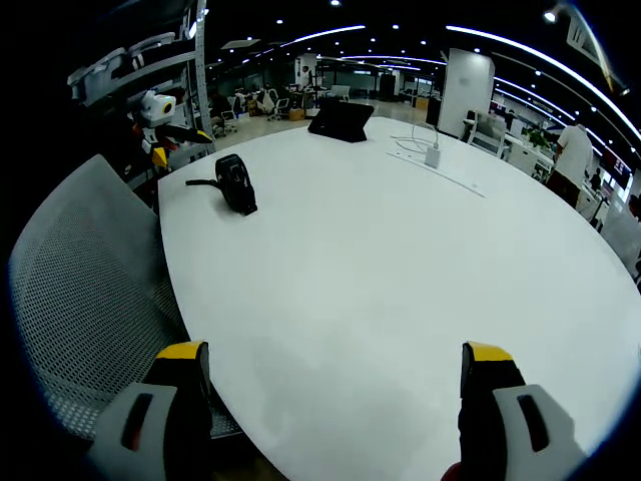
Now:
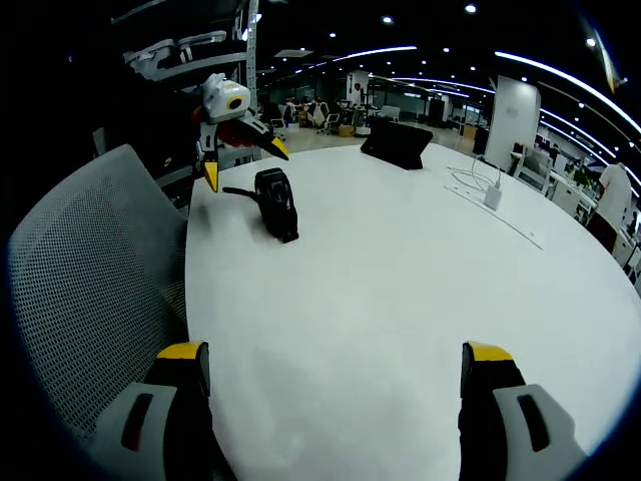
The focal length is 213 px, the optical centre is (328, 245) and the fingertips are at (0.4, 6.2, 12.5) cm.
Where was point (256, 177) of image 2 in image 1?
[216, 165]
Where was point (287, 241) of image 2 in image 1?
[248, 213]
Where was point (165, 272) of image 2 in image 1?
[149, 274]
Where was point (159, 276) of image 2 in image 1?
[144, 278]
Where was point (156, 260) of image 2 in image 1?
[140, 263]
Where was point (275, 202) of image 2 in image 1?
[234, 182]
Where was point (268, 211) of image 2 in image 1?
[229, 191]
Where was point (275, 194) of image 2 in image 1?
[234, 176]
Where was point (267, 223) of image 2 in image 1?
[229, 202]
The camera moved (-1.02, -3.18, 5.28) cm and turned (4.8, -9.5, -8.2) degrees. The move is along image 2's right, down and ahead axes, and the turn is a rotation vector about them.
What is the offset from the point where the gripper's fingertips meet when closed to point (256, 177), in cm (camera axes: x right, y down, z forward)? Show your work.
Match in image 1: (216, 165)
Lens distortion: too large to triangulate
Depth ≈ 28.6 cm
Right of the camera ≈ -10.5 cm
Down from the camera ≈ -9.9 cm
Offset = (right, down, depth) - fingertips = (-10.5, -9.9, 28.6) - (0.4, 6.2, 12.5) = (-10.9, -16.1, 16.1) cm
Would the fingertips close on that exact spot? no
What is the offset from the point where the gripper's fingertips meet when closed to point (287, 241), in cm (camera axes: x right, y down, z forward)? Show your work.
Match in image 1: (248, 213)
Lens distortion: too large to triangulate
Depth ≈ 29.7 cm
Right of the camera = (x - centre x) · depth / focal length = (287 - 328) · 29.7 / 213 = -5.7 cm
Down from the camera = (y - centre y) · depth / focal length = (241 - 245) · 29.7 / 213 = -0.6 cm
Offset = (right, down, depth) - fingertips = (-5.7, -0.6, 29.7) - (0.4, 6.2, 12.5) = (-6.1, -6.8, 17.2) cm
Would the fingertips close on that exact spot? no
